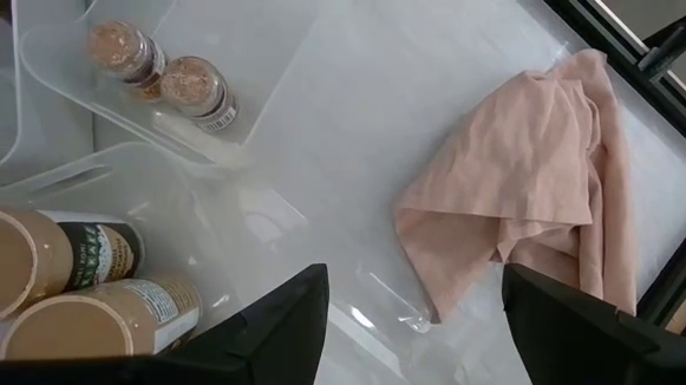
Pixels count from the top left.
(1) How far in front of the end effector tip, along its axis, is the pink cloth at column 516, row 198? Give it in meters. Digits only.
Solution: 0.167
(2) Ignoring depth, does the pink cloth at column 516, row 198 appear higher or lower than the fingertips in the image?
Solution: higher
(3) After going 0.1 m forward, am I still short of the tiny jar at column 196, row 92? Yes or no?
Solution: yes
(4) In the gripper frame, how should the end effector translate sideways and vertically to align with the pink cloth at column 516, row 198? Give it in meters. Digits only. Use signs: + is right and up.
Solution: 0.085, -0.032
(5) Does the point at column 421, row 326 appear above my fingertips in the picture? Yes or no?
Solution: no
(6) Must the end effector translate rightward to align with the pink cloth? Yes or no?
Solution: yes
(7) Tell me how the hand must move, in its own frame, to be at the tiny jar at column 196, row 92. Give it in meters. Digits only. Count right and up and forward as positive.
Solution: -0.132, 0.042, 0.162
